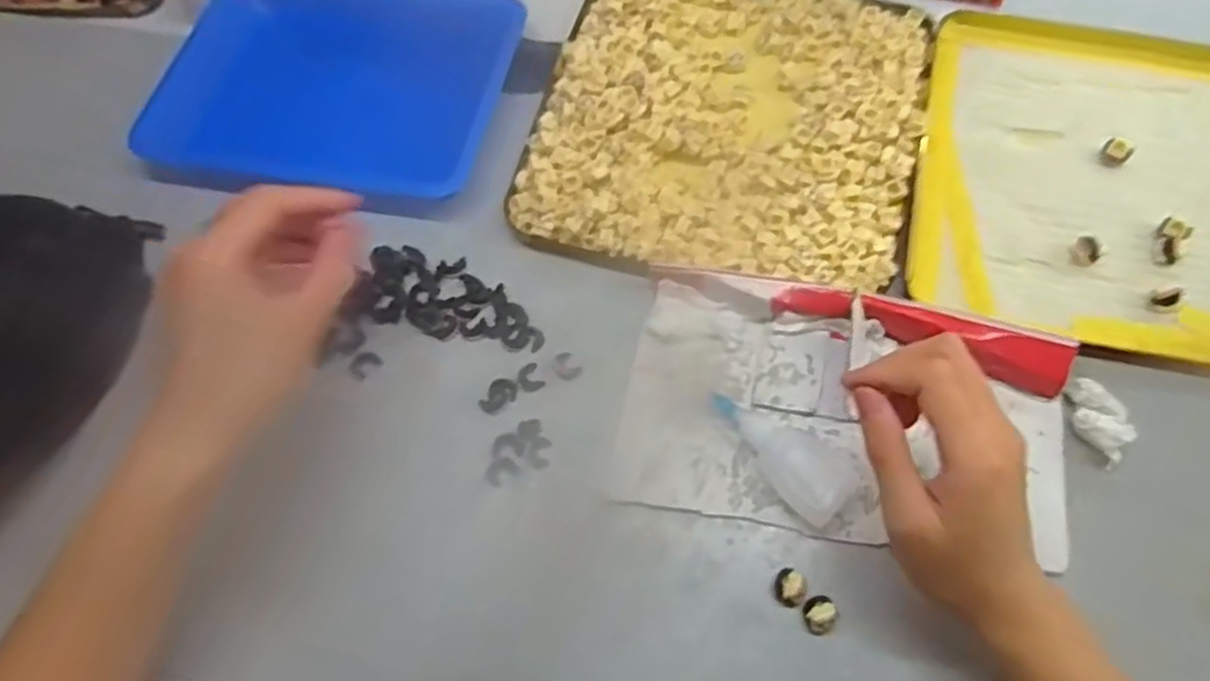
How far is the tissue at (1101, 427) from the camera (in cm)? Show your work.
Edge pixels: (1069, 382), (1136, 441)
Real size: about 4.8 cm
Size in the image = sqrt((1136 - 1069)^2 + (441 - 382)^2) = 89 px
Focal length: about 780 px
Distance from the camera = focal length * real size / size in the image = 780 * 4.8 / 89 = 42.1 cm
